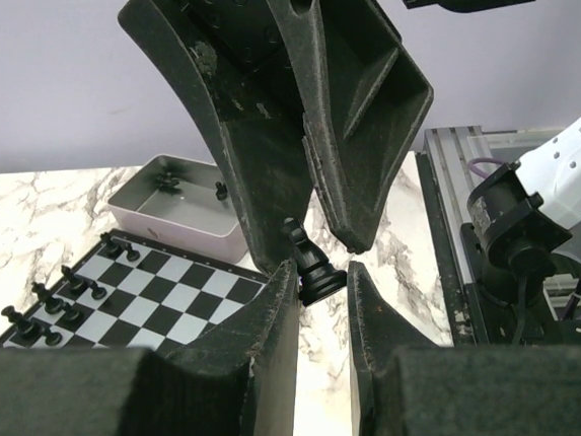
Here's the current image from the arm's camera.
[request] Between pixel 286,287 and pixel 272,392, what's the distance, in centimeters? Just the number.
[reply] 4.7
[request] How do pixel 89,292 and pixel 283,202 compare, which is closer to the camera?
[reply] pixel 283,202
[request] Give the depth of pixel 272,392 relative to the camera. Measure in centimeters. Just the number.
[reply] 7.1
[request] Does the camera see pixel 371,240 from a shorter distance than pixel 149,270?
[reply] yes
